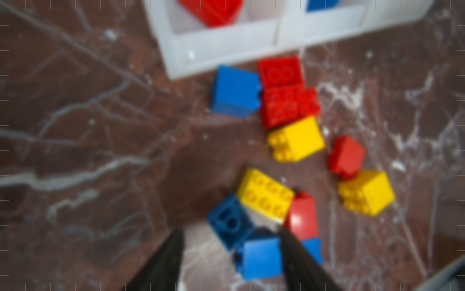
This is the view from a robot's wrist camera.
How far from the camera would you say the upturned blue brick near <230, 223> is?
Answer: About 14.9 cm
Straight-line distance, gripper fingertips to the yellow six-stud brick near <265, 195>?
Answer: About 7.1 cm
